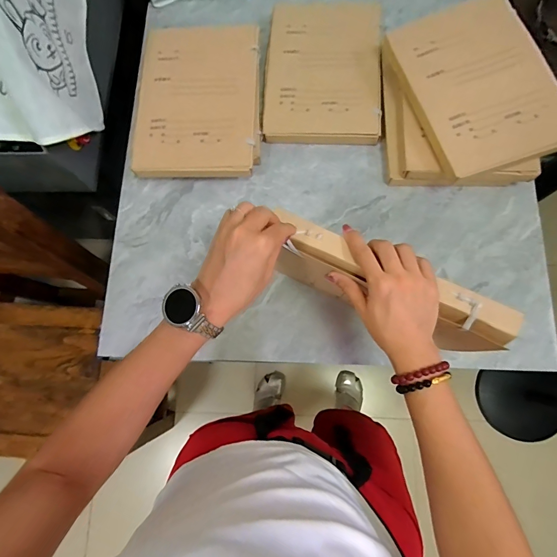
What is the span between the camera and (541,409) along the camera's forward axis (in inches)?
51.08

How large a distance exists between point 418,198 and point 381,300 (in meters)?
0.378

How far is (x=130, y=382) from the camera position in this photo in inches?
13.64

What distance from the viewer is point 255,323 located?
0.644 meters

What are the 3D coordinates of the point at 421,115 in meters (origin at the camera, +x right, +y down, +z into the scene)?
(0.254, -0.291, 0.631)

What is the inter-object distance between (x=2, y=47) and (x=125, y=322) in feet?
1.517

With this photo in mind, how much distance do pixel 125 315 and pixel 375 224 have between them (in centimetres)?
49.7

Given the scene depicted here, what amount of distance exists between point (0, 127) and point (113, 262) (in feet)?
0.941

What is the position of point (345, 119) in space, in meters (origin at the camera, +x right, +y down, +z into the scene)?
(0.131, -0.310, 0.692)

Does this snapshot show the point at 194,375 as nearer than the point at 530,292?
No

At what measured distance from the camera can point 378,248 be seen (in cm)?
41.0

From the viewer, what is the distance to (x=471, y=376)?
1.378 m

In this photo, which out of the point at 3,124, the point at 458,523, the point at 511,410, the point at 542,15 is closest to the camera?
the point at 458,523

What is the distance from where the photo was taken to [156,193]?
716 mm

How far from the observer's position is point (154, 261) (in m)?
0.665

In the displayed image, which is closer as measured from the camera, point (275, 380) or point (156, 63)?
point (156, 63)

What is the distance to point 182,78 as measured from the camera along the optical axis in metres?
0.689

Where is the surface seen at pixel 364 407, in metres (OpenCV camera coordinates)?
(0.322, 0.487, 1.331)

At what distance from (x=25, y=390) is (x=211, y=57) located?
38.74 inches

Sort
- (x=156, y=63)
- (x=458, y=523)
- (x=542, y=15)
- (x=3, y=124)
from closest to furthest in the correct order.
(x=458, y=523), (x=3, y=124), (x=156, y=63), (x=542, y=15)

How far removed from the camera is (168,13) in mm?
805

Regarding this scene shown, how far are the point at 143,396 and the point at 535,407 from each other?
1.485 m

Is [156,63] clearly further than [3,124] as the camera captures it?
Yes
